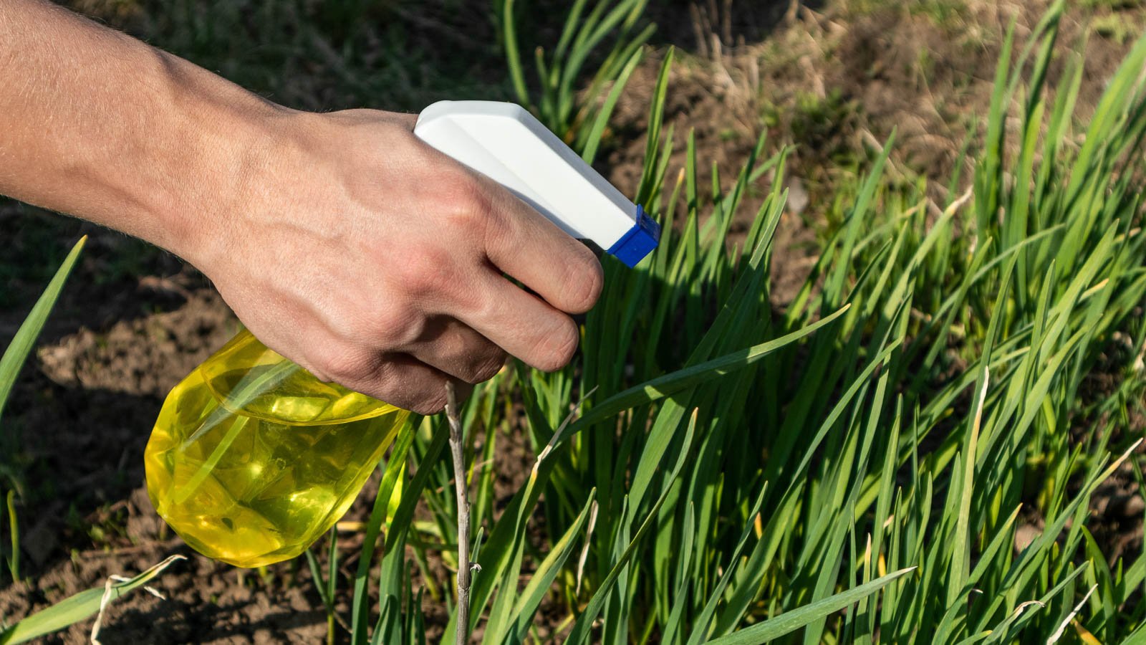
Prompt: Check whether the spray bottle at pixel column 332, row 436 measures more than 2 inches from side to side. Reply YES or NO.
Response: YES

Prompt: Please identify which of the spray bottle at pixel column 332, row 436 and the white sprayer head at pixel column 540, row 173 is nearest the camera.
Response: The white sprayer head is nearer the lens.

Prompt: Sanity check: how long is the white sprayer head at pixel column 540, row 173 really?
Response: Looks like 3.2 inches.

